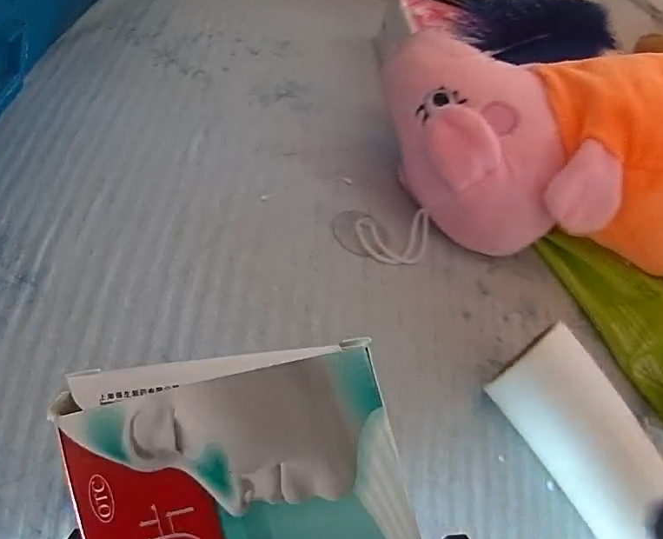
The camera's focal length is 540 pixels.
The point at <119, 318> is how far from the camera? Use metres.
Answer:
About 0.182 metres.
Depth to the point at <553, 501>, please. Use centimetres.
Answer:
Close to 19.4 centimetres.
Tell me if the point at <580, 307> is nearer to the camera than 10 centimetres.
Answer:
nope
